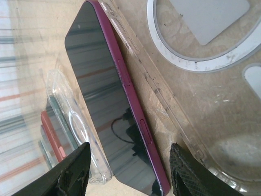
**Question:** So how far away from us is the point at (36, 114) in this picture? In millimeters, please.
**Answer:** 491 millimeters

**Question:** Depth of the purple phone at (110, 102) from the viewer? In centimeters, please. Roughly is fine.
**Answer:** 12 centimeters

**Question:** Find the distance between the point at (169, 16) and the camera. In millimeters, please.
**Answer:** 76 millimeters

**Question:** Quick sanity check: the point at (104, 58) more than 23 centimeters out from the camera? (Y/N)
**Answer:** N

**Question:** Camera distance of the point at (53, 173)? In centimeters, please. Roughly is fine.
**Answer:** 6 centimeters

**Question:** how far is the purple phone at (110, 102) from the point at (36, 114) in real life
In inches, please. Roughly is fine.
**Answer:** 18 inches

